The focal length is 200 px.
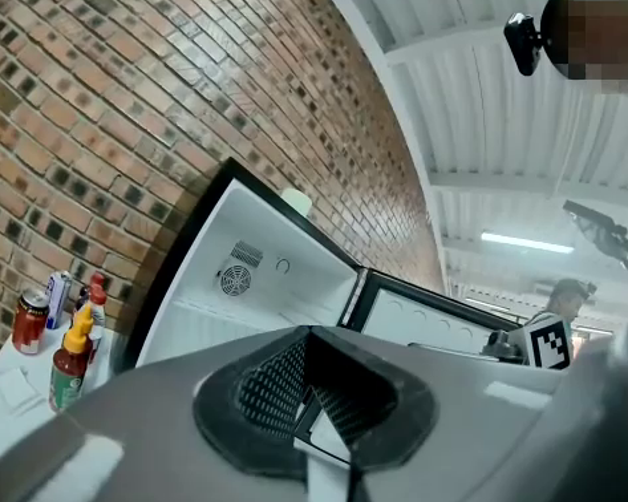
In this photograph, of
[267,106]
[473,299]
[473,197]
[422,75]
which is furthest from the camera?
[473,299]

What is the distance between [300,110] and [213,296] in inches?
28.41

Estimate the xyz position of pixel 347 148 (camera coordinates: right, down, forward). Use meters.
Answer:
(0.168, -0.506, 0.910)

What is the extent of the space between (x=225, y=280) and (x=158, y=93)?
53.0 centimetres

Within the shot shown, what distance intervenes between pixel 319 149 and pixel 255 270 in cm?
57.6

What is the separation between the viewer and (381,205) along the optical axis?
1270mm

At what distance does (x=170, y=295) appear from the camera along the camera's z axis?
22.1 centimetres

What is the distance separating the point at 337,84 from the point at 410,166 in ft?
3.46

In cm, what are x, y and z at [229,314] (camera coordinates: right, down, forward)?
(-22.1, 16.9, 49.5)

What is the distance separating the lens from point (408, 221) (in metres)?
1.70

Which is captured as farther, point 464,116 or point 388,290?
point 464,116

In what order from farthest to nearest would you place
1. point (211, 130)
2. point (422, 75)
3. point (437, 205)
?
point (437, 205) → point (422, 75) → point (211, 130)

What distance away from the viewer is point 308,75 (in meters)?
0.65

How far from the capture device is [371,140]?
1041mm

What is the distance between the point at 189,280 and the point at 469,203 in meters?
3.14

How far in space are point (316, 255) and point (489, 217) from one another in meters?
3.14

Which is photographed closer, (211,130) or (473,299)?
(211,130)

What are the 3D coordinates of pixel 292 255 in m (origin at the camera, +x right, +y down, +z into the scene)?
(-0.062, 0.014, 0.584)

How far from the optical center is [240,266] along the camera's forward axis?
49.8cm

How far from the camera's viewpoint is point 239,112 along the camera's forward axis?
51.6 centimetres

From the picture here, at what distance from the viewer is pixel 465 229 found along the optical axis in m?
2.90

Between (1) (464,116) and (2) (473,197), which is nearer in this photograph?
(1) (464,116)

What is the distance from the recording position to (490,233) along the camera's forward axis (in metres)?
2.02
